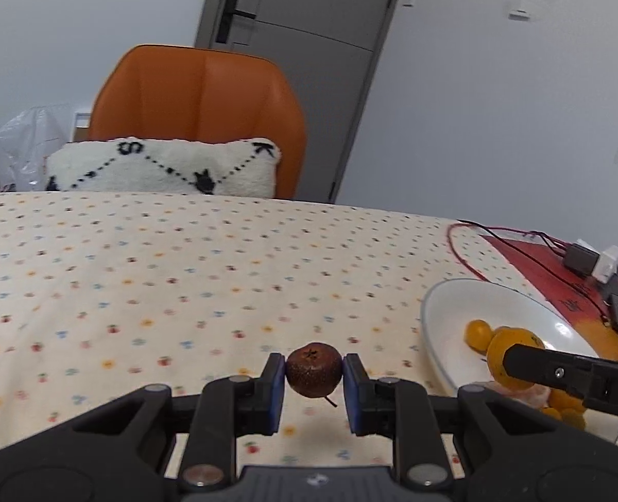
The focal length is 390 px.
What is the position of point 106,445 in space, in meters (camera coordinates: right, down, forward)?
(-0.040, 0.037, 0.060)

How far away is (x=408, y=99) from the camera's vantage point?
5.092 ft

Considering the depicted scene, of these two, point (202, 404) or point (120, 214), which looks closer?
point (202, 404)

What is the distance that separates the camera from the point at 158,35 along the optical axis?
1391mm

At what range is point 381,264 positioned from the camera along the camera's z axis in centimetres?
40.9

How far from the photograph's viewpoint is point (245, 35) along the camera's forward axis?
151.5 centimetres

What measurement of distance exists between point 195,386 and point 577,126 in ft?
3.605

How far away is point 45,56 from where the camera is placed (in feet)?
4.032

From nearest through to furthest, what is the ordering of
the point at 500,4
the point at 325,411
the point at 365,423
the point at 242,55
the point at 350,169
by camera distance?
the point at 365,423 < the point at 325,411 < the point at 242,55 < the point at 500,4 < the point at 350,169

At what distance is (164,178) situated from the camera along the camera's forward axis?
672 millimetres

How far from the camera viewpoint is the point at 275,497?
0.169 ft

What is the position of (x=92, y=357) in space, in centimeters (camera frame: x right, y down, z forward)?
(-13.8, 6.5, 20.8)

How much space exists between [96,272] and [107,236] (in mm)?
56

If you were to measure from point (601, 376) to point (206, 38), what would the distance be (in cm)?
176.9

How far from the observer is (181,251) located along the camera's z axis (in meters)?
0.337

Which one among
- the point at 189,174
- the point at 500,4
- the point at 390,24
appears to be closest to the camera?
the point at 189,174

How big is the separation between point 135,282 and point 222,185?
19.68 inches

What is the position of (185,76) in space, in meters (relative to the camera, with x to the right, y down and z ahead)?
(-0.274, -0.390, 0.761)

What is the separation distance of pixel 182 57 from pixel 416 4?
4.189 feet

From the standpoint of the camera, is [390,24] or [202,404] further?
[390,24]

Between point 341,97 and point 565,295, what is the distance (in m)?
1.606

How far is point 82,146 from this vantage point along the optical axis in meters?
0.599
